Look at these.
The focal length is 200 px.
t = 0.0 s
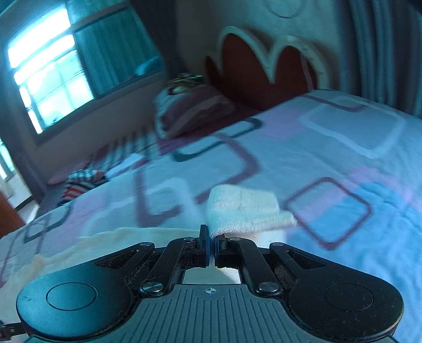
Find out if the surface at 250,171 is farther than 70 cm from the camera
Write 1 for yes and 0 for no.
0
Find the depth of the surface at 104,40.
145.4 cm
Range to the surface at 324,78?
61.3 cm
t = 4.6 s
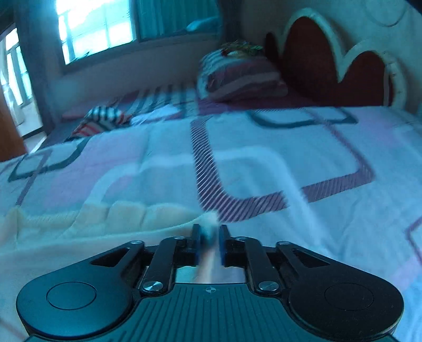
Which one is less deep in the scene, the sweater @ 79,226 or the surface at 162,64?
the sweater @ 79,226
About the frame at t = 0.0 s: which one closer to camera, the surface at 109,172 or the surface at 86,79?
the surface at 109,172
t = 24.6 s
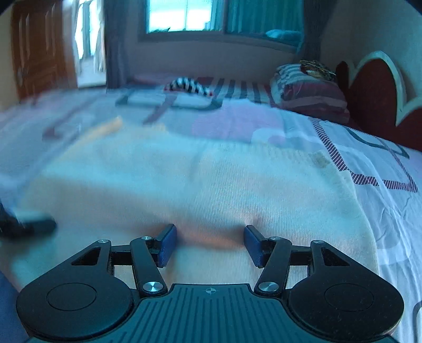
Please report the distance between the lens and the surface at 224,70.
166.0 cm
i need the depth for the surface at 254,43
146.5 cm
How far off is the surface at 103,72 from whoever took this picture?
299.5 cm
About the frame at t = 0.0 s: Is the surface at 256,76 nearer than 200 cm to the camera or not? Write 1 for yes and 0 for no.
1
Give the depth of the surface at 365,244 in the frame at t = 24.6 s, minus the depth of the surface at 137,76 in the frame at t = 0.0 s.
-165.9 cm
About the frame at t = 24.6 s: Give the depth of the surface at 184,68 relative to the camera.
167.4 cm
